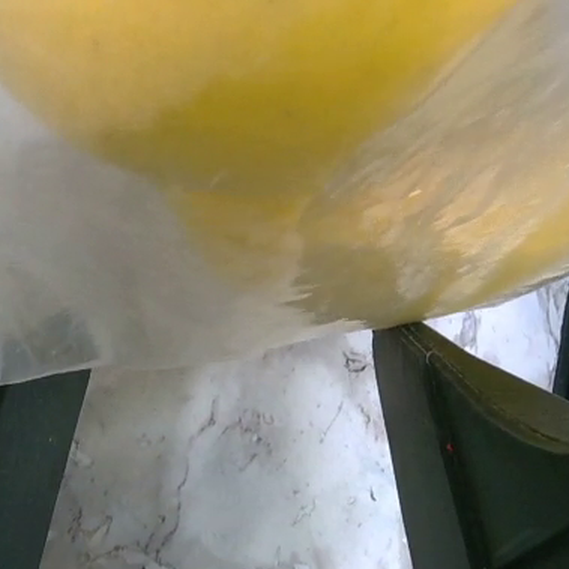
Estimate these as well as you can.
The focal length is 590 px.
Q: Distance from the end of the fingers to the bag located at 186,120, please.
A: 9.2 centimeters.
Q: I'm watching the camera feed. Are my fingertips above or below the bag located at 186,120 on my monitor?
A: Below.
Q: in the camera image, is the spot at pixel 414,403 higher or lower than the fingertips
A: Lower.
